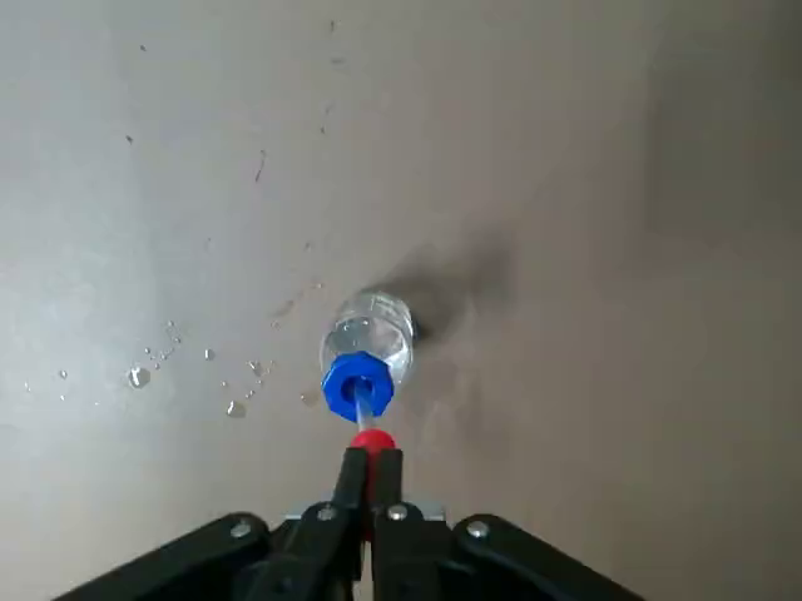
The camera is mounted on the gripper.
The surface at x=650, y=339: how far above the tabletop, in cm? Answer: 0.0 cm.
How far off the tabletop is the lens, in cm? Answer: 32.9 cm.
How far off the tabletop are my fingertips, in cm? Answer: 19.4 cm.
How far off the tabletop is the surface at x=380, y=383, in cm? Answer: 10.7 cm.
